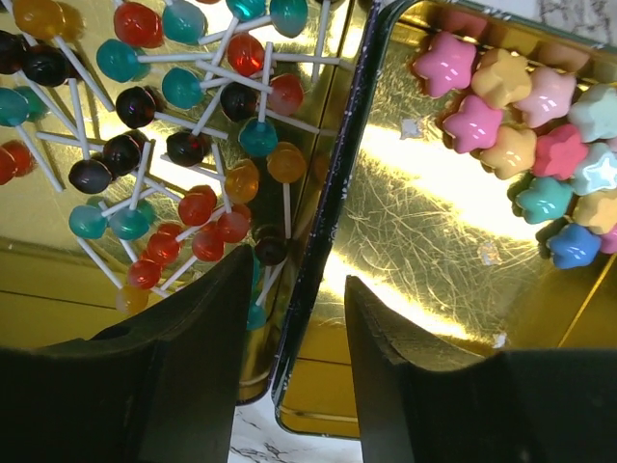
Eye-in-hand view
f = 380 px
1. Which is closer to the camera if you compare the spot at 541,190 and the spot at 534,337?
The spot at 541,190.
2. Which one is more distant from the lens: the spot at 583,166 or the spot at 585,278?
The spot at 585,278.
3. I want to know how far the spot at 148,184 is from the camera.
Approximately 6.2 inches.
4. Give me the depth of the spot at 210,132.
Approximately 6.0 inches.
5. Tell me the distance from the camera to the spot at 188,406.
Approximately 3.0 inches.
